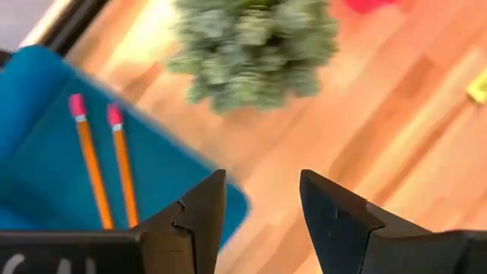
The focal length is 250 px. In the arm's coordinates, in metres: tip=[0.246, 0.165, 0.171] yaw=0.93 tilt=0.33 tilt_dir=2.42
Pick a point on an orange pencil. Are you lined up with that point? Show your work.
Orange pencil: pixel (77, 101)
Spot straight below the gripper: (250, 151)
Offset right in the picture ≈ -0.194 m
Offset up in the picture ≈ 0.059 m
Picture right, in the arm's axes = (cos(yaw), sin(yaw)) = (cos(0.93), sin(0.93)) = (0.598, 0.802)
Picture up, in the arm's axes = (-sin(yaw), cos(yaw)) = (-0.802, 0.598)
Move = offset right × picture right + offset up × picture up = -0.194 × (0.598, 0.802) + 0.059 × (-0.802, 0.598) = (-0.163, -0.120) m
New position = tip + move = (0.246, 0.165) + (-0.163, -0.120) = (0.083, 0.045) m
Distance to move = √((-0.163)² + (-0.120)²) = 0.202 m
Lined up (within 0.02 m)? 0.202 ≥ 0.02, so no
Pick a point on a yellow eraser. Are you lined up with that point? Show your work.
Yellow eraser: pixel (474, 90)
Spot straight below the gripper: (250, 151)
Offset right in the picture ≈ 0.273 m
Offset up in the picture ≈ 0.074 m
Picture right, in the arm's axes = (cos(yaw), sin(yaw)) = (cos(0.93), sin(0.93)) = (0.598, 0.802)
Picture up, in the arm's axes = (-sin(yaw), cos(yaw)) = (-0.802, 0.598)
Move = offset right × picture right + offset up × picture up = 0.273 × (0.598, 0.802) + 0.074 × (-0.802, 0.598) = (0.104, 0.263) m
New position = tip + move = (0.246, 0.165) + (0.104, 0.263) = (0.350, 0.428) m
Distance to move = √(0.104² + 0.263²) = 0.283 m
Lined up (within 0.02 m)? 0.283 ≥ 0.02, so no
